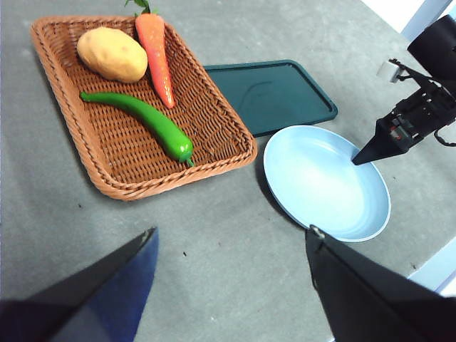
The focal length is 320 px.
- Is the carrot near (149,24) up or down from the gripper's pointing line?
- It's up in the gripper's frame.
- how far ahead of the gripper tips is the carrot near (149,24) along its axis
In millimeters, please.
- Around 381 mm to go.
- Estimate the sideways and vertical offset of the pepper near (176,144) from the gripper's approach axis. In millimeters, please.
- Move 68 mm left and 33 mm down.
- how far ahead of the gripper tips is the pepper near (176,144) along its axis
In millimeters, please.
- Around 257 mm to go.
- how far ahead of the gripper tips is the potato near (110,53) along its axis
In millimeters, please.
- Around 322 mm to go.
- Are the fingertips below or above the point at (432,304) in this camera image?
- The fingertips appear above the point at (432,304) in the camera image.
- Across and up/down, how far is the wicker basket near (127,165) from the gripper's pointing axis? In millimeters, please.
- Shift 125 mm left and 55 mm down.
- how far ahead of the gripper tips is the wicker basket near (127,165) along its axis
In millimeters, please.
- Around 244 mm to go.
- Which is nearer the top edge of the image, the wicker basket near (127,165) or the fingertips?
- The wicker basket near (127,165) is nearer the top of the image than the fingertips.
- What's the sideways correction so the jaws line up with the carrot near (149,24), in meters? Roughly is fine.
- Approximately 0.12 m left.
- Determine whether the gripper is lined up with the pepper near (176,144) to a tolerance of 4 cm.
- No.
